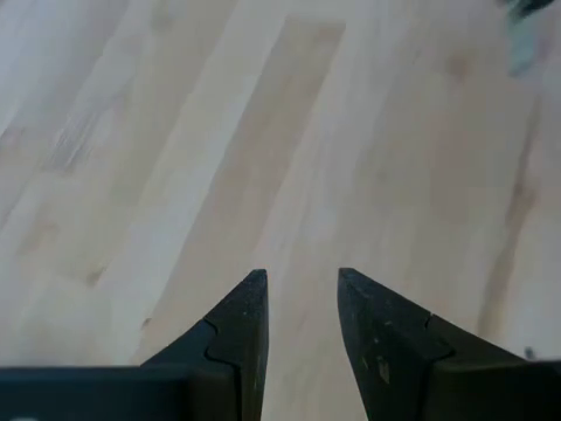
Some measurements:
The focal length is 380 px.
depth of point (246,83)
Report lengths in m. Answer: Estimated at 0.288 meters.
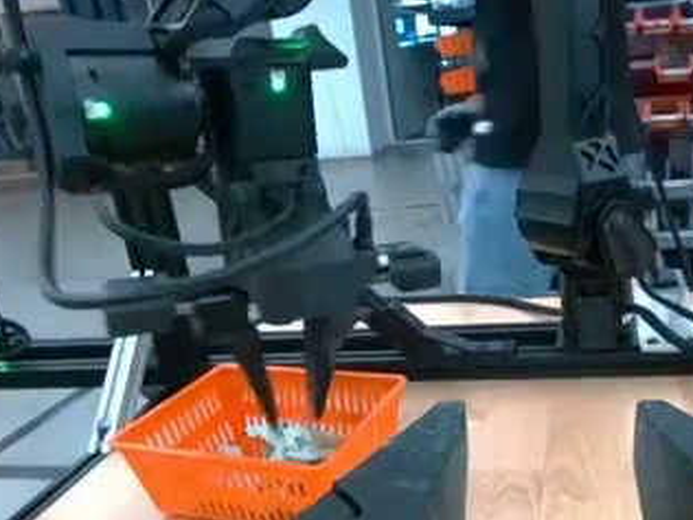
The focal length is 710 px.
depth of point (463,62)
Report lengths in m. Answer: Estimated at 2.525 meters.
